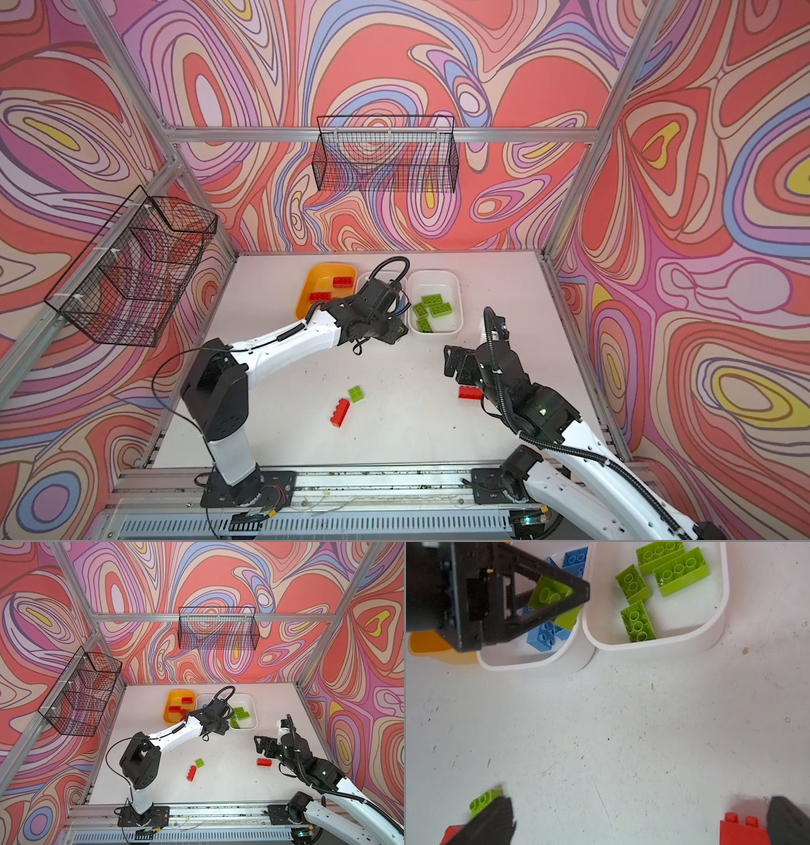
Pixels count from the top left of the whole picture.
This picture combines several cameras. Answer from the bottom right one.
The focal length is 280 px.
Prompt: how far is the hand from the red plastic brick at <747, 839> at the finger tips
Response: Looks like 16.6 centimetres.

